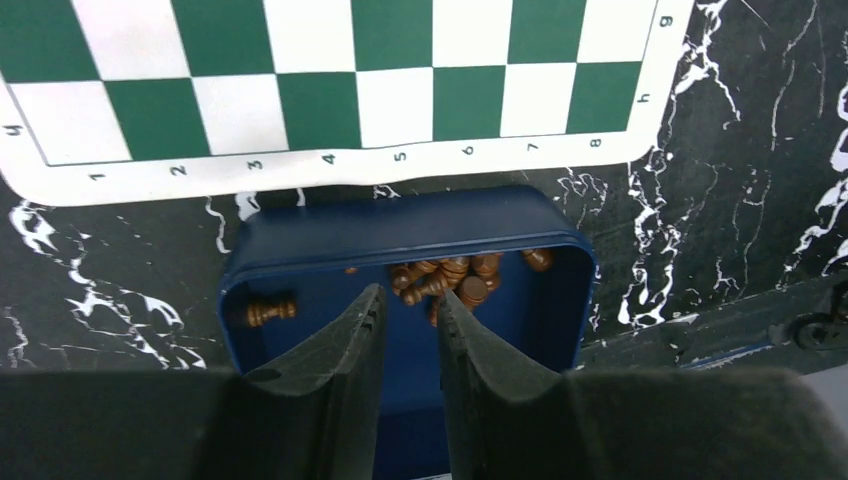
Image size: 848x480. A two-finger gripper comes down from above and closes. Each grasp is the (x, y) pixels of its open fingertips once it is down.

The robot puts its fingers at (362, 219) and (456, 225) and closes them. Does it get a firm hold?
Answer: No

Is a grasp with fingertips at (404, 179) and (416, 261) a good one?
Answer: Yes

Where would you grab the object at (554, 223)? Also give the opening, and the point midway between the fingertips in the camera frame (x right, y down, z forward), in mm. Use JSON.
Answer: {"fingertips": [[182, 287], [289, 290]], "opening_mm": 52, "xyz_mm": [-91, 23, 220]}

